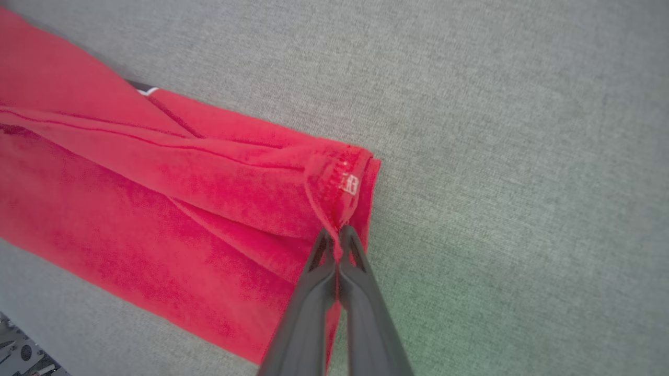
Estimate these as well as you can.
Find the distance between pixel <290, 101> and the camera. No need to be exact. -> 6 inches
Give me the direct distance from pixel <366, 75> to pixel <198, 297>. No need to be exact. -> 6 inches
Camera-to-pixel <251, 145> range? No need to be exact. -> 5 inches
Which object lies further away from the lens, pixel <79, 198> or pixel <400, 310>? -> Pixel <79, 198>
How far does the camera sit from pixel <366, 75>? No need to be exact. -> 6 inches
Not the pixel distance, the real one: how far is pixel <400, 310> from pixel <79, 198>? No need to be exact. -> 8 inches
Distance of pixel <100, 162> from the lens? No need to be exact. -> 6 inches
